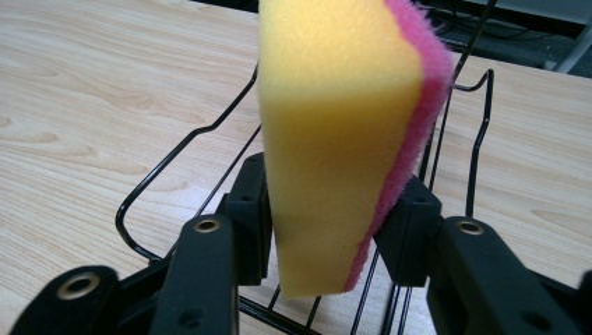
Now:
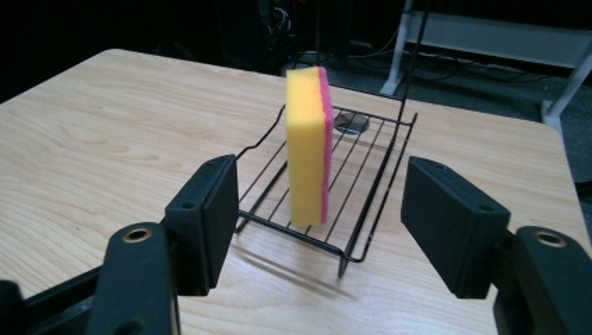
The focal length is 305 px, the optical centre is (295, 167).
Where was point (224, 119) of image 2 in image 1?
[172, 75]
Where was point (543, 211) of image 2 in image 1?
out of view
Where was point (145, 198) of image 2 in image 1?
[24, 215]
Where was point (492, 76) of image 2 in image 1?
[492, 32]
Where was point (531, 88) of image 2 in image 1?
[532, 47]
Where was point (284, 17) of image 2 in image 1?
out of view
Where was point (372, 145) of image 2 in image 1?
hidden
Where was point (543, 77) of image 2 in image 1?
[546, 35]
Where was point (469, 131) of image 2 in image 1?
[543, 101]
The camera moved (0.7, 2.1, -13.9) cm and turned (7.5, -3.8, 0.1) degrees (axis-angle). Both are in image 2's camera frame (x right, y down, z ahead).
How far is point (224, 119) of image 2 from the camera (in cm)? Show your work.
Same point in image 1: (172, 75)
Lens distortion: small
Corrected for the turn = (172, 75) rotated by (-7.5, 3.8, -0.1) degrees = (198, 119)
Disparity in x = 198 - 224 = -26 px
Pixels from centre = 198 - 295 = -97 px
Depth = (focal length × move right - pixels from centre × move ahead) / disparity = (305 × 0.7 - (-97) × (-13.9)) / (-26) = (213.5 - 1348.3) / (-26) = -1134.8 / (-26) = 43.6 cm
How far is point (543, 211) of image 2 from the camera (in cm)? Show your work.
Same point in image 1: out of view, so can't triangulate
Depth by eye ≈ 29.8 cm
